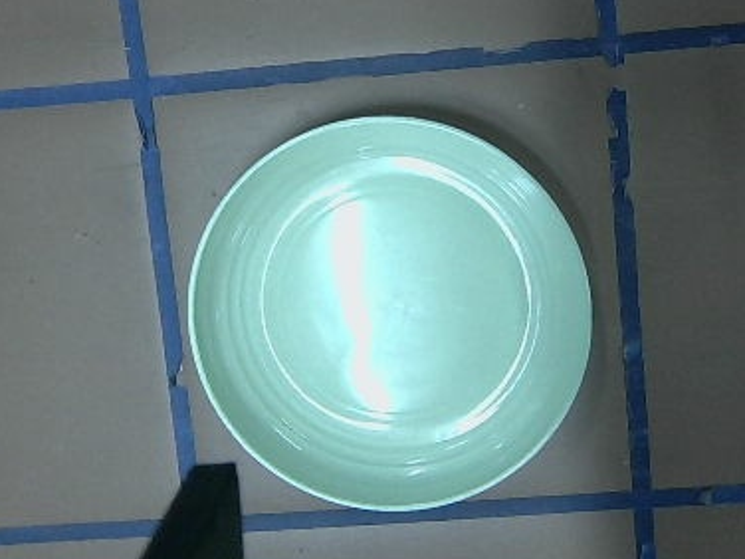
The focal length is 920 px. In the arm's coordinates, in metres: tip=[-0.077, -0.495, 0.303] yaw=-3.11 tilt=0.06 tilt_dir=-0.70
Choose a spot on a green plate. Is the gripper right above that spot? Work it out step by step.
Green plate: pixel (389, 306)
Where the gripper would land: (496, 218)
Error right in the picture ≈ -0.056 m
Error up in the picture ≈ -0.046 m
Picture right, in the arm's axes = (cos(yaw), sin(yaw)) = (cos(-3.11), sin(-3.11)) = (-1.000, -0.032)
Picture up, in the arm's axes = (-sin(yaw), cos(yaw)) = (0.032, -1.000)
Move = error right × picture right + error up × picture up = -0.056 × (-1.000, -0.032) + (-0.046) × (0.032, -1.000) = (0.055, 0.048) m
Goal = tip + move = (-0.077, -0.495) + (0.055, 0.048) = (-0.022, -0.447) m
Length of the move = √(0.055² + 0.048²) = 0.073 m
Lined up (within 0.02 m)? 0.073 ≥ 0.02, so no
